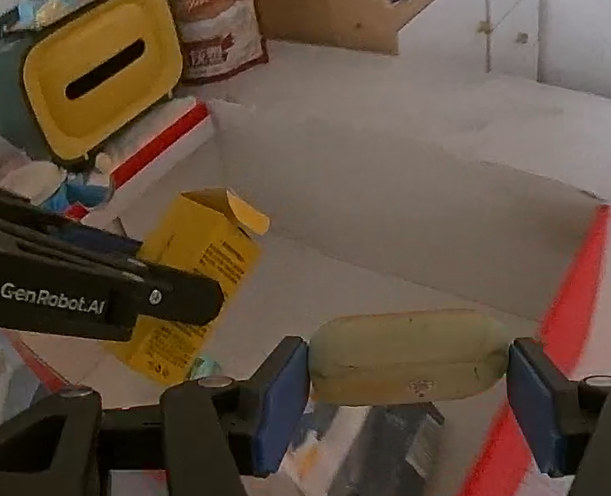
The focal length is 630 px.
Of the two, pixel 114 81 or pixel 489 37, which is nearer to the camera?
pixel 114 81

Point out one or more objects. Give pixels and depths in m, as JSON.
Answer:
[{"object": "pale green oval case", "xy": [411, 356], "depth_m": 0.138}]

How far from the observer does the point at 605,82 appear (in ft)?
3.78

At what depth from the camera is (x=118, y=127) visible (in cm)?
60.2

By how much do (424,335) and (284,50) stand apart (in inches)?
24.49

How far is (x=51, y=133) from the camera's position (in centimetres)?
54.3

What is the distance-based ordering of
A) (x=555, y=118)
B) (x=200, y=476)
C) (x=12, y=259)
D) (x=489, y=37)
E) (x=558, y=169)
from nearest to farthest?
(x=200, y=476) → (x=12, y=259) → (x=558, y=169) → (x=555, y=118) → (x=489, y=37)

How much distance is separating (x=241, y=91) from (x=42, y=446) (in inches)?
23.78

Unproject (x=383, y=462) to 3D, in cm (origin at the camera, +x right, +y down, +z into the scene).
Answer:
(3.5, 10.4, 29.4)

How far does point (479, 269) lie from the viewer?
371 millimetres

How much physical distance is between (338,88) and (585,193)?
0.37m

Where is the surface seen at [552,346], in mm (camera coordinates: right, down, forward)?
(104, 43, 255)

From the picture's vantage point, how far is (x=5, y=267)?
14.1cm

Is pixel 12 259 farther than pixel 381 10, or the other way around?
pixel 381 10

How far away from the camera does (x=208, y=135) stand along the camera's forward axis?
1.430ft

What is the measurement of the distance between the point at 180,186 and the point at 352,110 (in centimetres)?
22.3

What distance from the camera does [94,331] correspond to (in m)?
0.17

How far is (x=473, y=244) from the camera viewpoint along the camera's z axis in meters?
0.36
